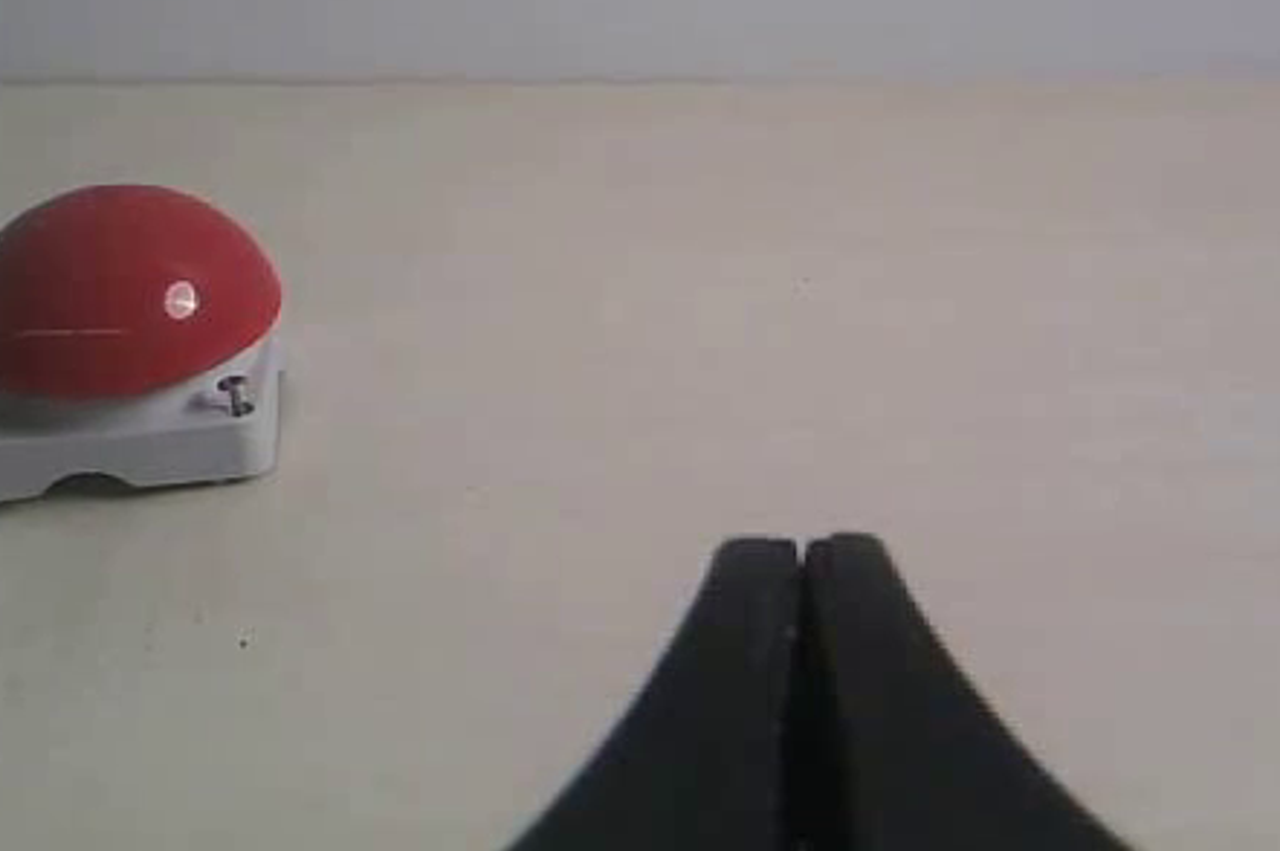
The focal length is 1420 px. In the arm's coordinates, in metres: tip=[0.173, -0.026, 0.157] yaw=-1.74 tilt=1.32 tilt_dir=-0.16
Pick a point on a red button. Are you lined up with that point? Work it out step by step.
Red button: at (117, 293)
Going straight down, the gripper lands: below the picture
Offset right in the picture ≈ -0.181 m
Offset up in the picture ≈ 0.235 m
Picture right, in the arm's axes = (cos(yaw), sin(yaw)) = (cos(-1.74), sin(-1.74)) = (-0.168, -0.986)
Picture up, in the arm's axes = (-sin(yaw), cos(yaw)) = (0.986, -0.168)
Move = offset right × picture right + offset up × picture up = -0.181 × (-0.168, -0.986) + 0.235 × (0.986, -0.168) = (0.262, 0.139) m
Target = tip + move = (0.173, -0.026) + (0.262, 0.139) = (0.435, 0.113) m
Distance to move = √(0.262² + 0.139²) = 0.297 m
Lined up (within 0.02 m)? 0.297 ≥ 0.02, so no
